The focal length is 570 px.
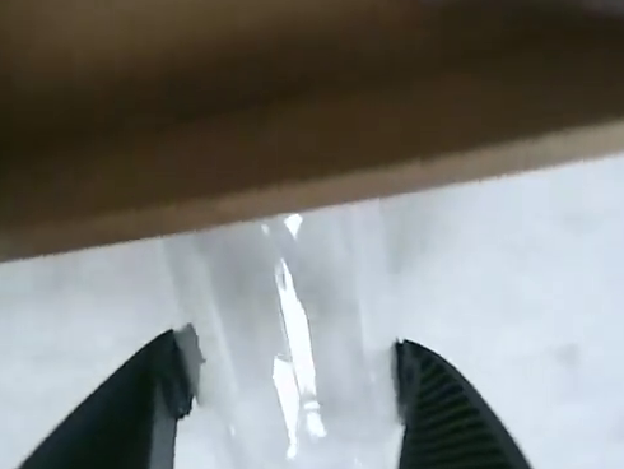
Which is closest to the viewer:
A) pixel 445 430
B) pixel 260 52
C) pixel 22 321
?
pixel 445 430

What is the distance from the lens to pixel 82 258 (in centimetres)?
15.6

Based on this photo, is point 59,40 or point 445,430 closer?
point 445,430

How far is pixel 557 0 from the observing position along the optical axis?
0.389 ft

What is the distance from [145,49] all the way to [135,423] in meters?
0.080

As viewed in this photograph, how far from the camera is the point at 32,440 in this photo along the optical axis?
18.9cm

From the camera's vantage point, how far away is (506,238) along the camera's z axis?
144mm

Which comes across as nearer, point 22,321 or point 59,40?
point 59,40

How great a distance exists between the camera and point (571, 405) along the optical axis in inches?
6.49

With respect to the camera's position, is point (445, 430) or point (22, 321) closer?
point (445, 430)

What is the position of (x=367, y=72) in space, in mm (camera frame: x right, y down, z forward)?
(12, -35, 127)

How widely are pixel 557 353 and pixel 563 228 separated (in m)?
0.037

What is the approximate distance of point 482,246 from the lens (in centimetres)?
14.5

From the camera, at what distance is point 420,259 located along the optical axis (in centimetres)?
14.7

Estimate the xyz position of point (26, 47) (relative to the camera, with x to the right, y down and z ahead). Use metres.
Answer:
(-0.064, -0.042, 0.128)

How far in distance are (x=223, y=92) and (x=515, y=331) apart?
0.320ft

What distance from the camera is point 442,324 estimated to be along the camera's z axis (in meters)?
0.156

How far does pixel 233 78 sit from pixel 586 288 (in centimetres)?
10.1

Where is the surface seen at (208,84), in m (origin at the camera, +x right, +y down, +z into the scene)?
(-0.023, -0.034, 0.130)

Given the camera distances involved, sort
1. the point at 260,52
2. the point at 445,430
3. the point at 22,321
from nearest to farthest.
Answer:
the point at 445,430
the point at 260,52
the point at 22,321

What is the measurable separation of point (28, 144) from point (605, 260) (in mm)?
143

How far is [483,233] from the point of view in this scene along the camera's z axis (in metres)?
0.144
